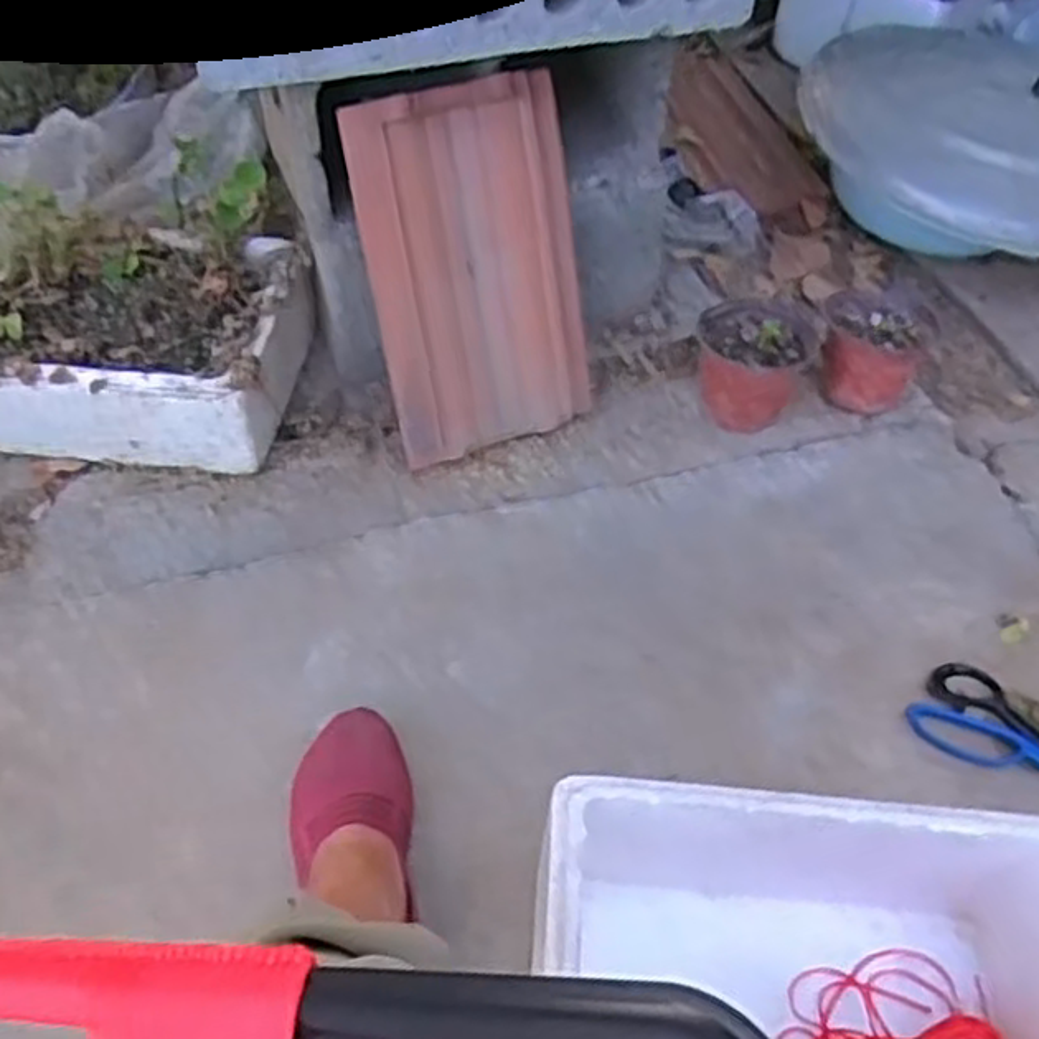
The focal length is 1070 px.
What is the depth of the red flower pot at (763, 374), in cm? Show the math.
Edge pixels: (756, 299), (756, 431)
True span ≈ 14.1 cm
Span in the image = 431 - 299 = 132 px
Depth = focal length × true span / span in the image = 1070 × 14.1 / 132 = 114.3 cm
